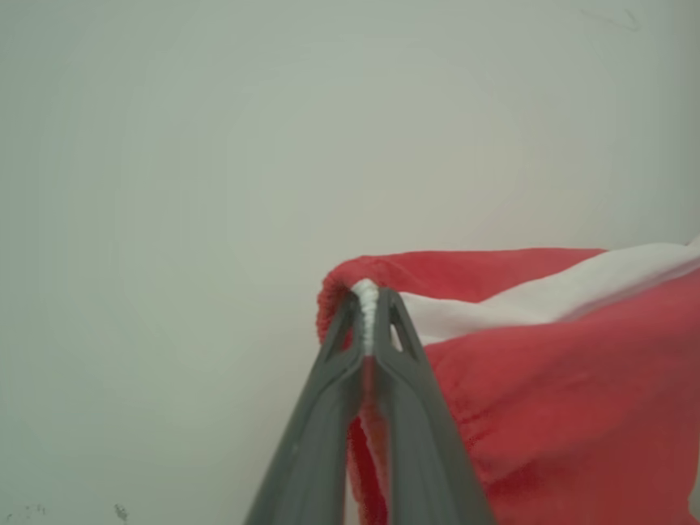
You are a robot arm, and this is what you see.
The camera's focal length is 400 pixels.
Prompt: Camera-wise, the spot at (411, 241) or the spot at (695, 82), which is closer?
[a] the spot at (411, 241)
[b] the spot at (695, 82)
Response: a

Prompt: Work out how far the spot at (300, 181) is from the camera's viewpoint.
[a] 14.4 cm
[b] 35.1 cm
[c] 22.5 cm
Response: c

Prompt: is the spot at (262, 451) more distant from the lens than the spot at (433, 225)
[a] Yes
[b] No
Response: b

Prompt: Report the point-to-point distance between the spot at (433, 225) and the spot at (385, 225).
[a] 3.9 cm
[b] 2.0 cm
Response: a

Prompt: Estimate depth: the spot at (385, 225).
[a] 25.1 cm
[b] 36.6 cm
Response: a

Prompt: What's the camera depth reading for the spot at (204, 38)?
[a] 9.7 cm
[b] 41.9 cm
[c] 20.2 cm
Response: c

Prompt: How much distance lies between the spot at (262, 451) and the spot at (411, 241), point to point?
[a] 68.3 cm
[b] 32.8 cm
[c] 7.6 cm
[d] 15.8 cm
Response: d

